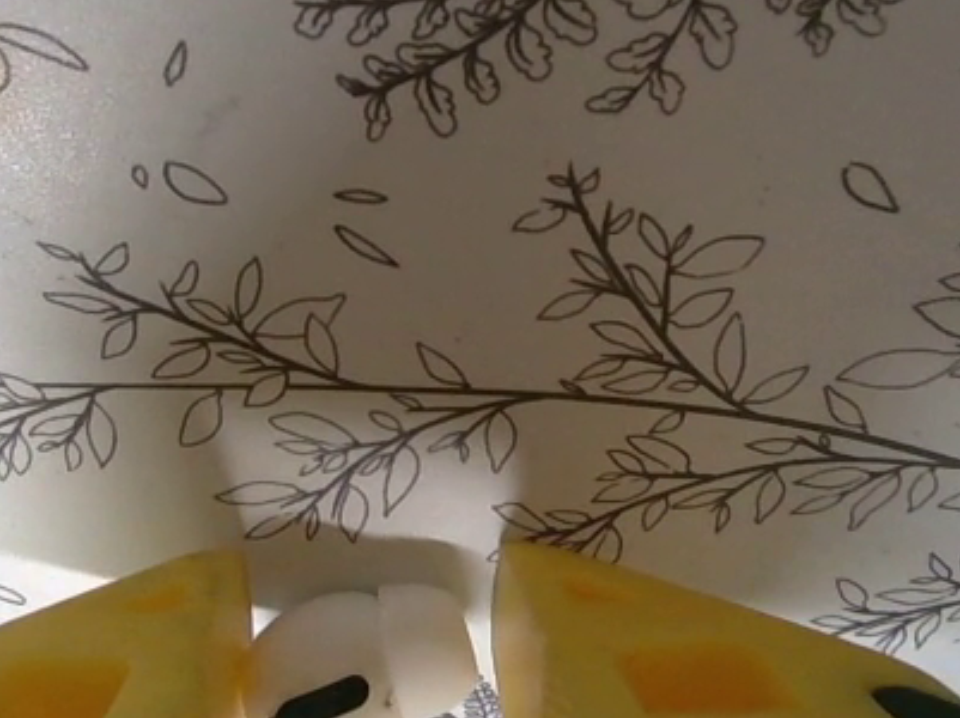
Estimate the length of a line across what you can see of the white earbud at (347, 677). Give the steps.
Real span ≈ 2.0 cm
Edges: (252, 657), (459, 701)
Span in the image = √((459 − 252)² + (701 − 657)²) = 212 px
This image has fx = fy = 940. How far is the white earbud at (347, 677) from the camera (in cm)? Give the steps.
Depth = focal length × real span ÷ span in the image = 940 × 2.0 ÷ 212 = 8.9 cm
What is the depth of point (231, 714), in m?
0.08
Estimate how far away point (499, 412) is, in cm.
8.1
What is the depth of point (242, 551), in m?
0.09
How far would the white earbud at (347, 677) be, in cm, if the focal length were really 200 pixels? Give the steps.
Depth = focal length × real span ÷ span in the image = 200 × 2.0 ÷ 212 = 1.9 cm
